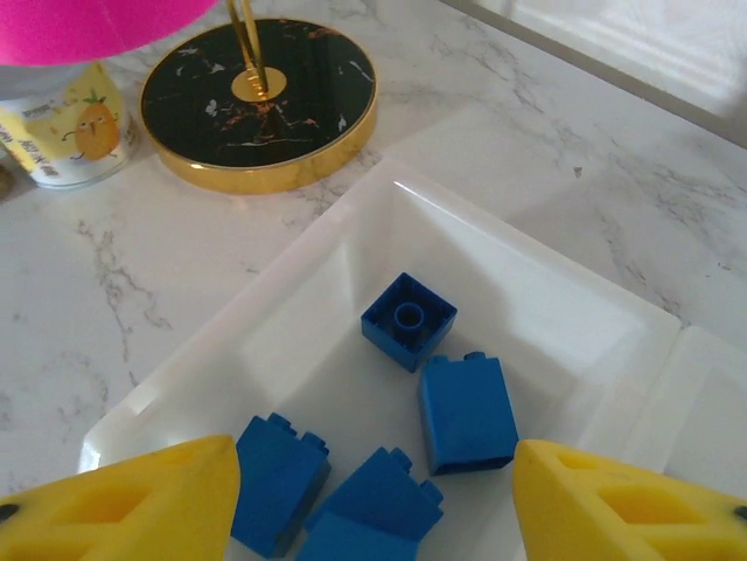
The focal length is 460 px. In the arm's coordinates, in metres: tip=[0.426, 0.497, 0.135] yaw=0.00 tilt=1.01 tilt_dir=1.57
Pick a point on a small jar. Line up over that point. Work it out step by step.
Small jar: pixel (65, 127)
Spot straight below the gripper: (377, 513)
Error right in the picture ≈ -0.172 m
Error up in the picture ≈ 0.188 m
Picture right, in the arm's axes = (cos(yaw), sin(yaw)) = (cos(0.00), sin(0.00)) = (1.000, 0.000)
Picture up, in the arm's axes = (-sin(yaw), cos(yaw)) = (0.000, 1.000)
Move = error right × picture right + error up × picture up = -0.172 × (1.000, 0.000) + 0.188 × (0.000, 1.000) = (-0.172, 0.188) m
New position = tip + move = (0.426, 0.497) + (-0.172, 0.188) = (0.254, 0.685) m
Length of the move = √((-0.172)² + 0.188²) = 0.255 m
Lined up before the move (within 0.02 m)? 0.255 ≥ 0.02, so no
